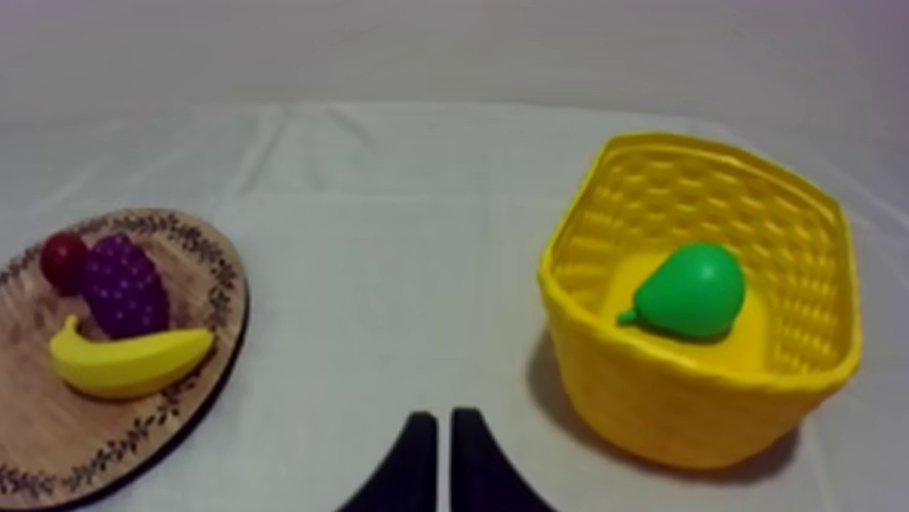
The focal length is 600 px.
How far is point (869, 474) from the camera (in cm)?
31.4
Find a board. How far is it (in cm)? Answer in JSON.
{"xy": [29, 432], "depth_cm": 32.3}
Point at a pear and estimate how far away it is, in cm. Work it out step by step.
Location: (693, 289)
Edges: (674, 334), (712, 243)
Apparent size = √((712 - 674)² + (334 - 243)²) = 99 px
Actual size ≈ 6.8 cm
Depth = focal length · actual size / apparent size = 600 · 6.8 / 99 = 41.2 cm
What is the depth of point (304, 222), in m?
0.489
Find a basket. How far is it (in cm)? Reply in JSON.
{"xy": [674, 403], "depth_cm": 27.9}
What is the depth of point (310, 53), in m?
0.614
